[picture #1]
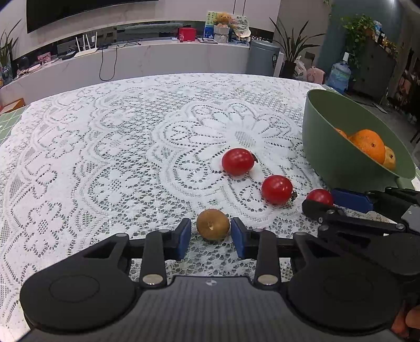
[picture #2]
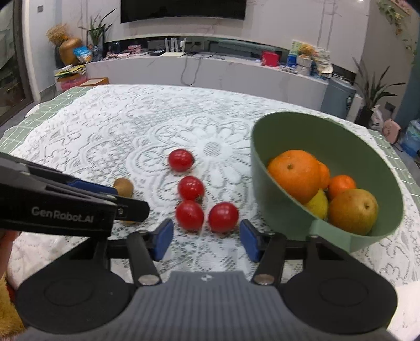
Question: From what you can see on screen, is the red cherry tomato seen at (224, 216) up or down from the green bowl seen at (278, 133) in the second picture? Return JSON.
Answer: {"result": "down"}

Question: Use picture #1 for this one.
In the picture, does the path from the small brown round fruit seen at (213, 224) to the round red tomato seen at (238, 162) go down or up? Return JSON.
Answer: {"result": "up"}

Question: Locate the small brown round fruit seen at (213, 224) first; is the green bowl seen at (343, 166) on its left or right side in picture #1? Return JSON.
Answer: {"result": "right"}

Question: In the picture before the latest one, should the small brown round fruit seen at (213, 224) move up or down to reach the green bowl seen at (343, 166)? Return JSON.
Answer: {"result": "up"}

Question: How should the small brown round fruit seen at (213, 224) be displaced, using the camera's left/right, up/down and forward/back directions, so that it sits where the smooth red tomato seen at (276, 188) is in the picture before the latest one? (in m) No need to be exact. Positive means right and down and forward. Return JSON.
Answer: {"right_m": 0.06, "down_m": -0.03, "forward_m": 0.03}

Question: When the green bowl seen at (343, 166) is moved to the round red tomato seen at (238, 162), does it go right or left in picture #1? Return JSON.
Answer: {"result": "left"}

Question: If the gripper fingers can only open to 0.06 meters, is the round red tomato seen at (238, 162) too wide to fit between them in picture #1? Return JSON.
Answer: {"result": false}

